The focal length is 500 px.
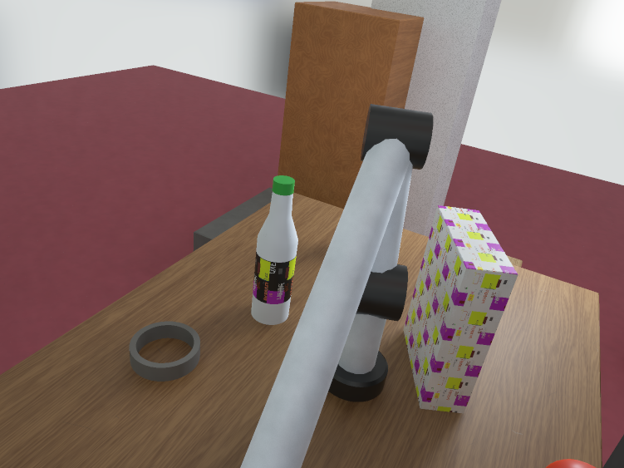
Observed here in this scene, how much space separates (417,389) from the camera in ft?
2.25

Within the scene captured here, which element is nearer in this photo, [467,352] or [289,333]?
[467,352]

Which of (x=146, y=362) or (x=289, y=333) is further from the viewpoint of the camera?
(x=289, y=333)

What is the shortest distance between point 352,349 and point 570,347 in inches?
16.27

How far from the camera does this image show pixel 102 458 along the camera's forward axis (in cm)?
54.2

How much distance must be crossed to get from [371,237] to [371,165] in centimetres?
9.1

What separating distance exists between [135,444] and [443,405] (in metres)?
0.39

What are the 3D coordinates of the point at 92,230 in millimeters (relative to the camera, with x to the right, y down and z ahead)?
(-1192, -18, 2708)

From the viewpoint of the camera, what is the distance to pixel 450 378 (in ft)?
2.09

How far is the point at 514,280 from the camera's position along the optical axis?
1.848ft

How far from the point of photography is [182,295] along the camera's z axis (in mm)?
811

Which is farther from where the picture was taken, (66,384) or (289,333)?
(289,333)

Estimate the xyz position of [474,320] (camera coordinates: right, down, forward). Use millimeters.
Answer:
(192, 102, 591)

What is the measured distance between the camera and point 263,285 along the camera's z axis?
0.74 meters

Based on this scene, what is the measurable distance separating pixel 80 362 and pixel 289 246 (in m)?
0.32

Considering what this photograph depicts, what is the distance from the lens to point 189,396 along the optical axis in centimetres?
63.2

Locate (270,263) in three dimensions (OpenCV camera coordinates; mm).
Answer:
(-60, 42, 721)

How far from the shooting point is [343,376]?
64.8cm

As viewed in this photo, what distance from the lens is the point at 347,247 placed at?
0.53 meters

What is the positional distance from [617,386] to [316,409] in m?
2.17

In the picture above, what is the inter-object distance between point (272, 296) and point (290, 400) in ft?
0.95
